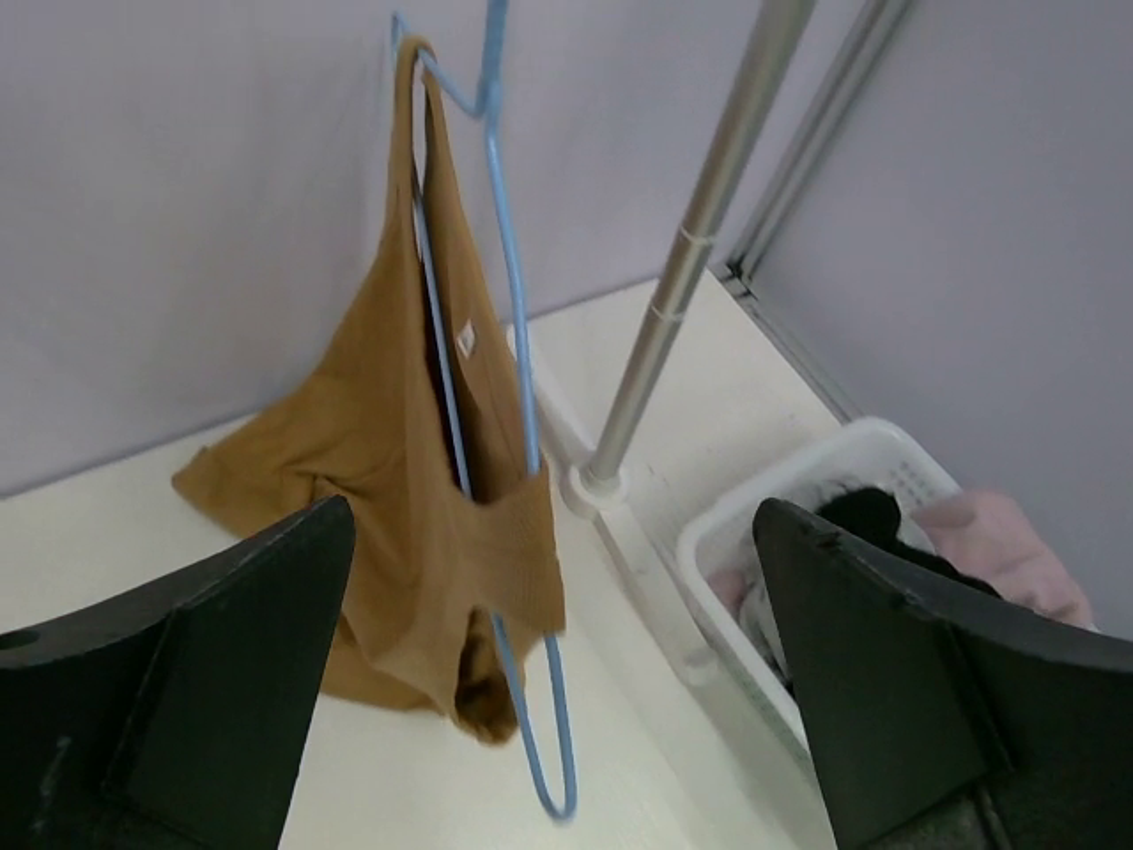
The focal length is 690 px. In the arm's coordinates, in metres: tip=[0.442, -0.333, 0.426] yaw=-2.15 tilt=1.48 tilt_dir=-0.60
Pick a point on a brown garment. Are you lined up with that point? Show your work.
Brown garment: at (386, 390)
Where the gripper would land if it went straight down: (441, 790)
Gap right in the picture: about -0.074 m
Gap up in the picture: about 0.247 m
Picture right, in the arm's axes = (cos(yaw), sin(yaw)) = (cos(-2.15), sin(-2.15)) = (-0.547, -0.837)
Picture up, in the arm's axes = (-sin(yaw), cos(yaw)) = (0.837, -0.547)
Move = gap right * picture right + gap up * picture up = -0.074 * (-0.547, -0.837) + 0.247 * (0.837, -0.547) = (0.247, -0.073) m
New position = tip + move = (0.442, -0.333) + (0.247, -0.073) = (0.689, -0.406) m
Distance to move = sqrt(0.247^2 + (-0.073)^2) = 0.258 m
Lined up (within 0.02 m)? 0.258 >= 0.02, so no
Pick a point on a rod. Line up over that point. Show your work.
Rod: at (705, 204)
Where the gripper would land if it went straight down: (441, 790)
Gap right in the picture: about 0.087 m
Gap up in the picture: about 0.227 m
Picture right, in the arm's axes = (cos(yaw), sin(yaw)) = (cos(-2.15), sin(-2.15)) = (-0.547, -0.837)
Picture up, in the arm's axes = (-sin(yaw), cos(yaw)) = (0.837, -0.547)
Move = gap right * picture right + gap up * picture up = 0.087 * (-0.547, -0.837) + 0.227 * (0.837, -0.547) = (0.142, -0.197) m
New position = tip + move = (0.442, -0.333) + (0.142, -0.197) = (0.584, -0.530) m
Distance to move = sqrt(0.142^2 + (-0.197)^2) = 0.243 m
Lined up before the move (within 0.02 m)? 0.243 >= 0.02, so no
